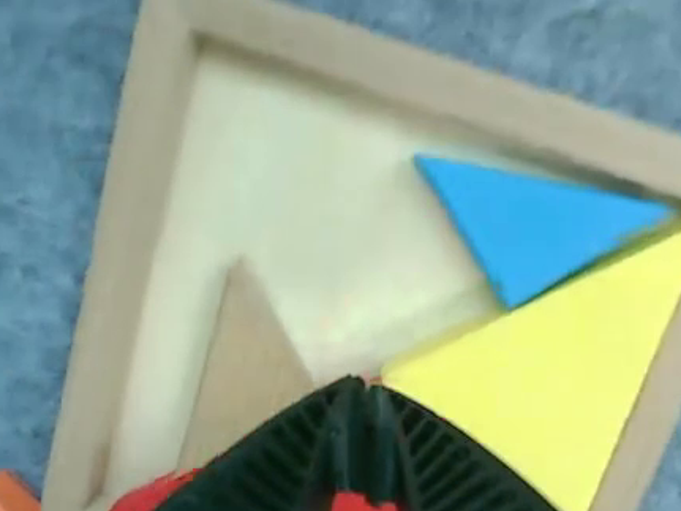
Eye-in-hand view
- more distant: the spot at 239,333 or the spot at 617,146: The spot at 239,333
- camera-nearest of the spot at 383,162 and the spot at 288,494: The spot at 288,494
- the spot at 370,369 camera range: 15 centimetres
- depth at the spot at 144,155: 15 centimetres
